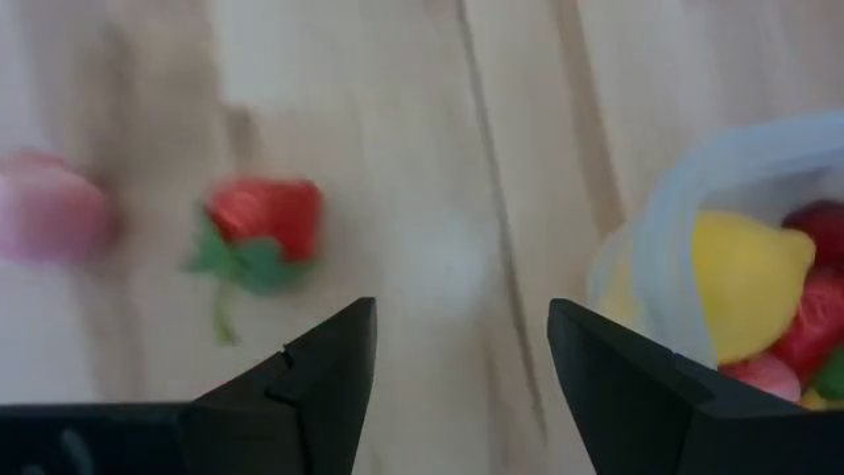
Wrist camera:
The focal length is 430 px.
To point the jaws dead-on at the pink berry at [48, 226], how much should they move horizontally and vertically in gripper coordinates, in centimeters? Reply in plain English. To center the pink berry at [48, 226] on the tool axis, the gripper moves 10.9 cm left and 2.1 cm up.
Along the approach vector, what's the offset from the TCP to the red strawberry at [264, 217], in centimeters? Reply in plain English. Moving straight along its axis, the tool tip reaches the level of the red strawberry at [264, 217] after 1.2 cm.
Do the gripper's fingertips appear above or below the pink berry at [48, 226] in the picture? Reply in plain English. The gripper's fingertips appear below the pink berry at [48, 226] in the picture.
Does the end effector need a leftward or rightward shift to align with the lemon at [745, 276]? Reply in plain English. Measured against the claw, the lemon at [745, 276] lies right.
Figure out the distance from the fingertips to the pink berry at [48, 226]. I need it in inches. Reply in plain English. The distance from the fingertips to the pink berry at [48, 226] is 4.4 in.
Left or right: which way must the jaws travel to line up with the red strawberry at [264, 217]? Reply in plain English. Relative to the gripper, the red strawberry at [264, 217] is on the left.
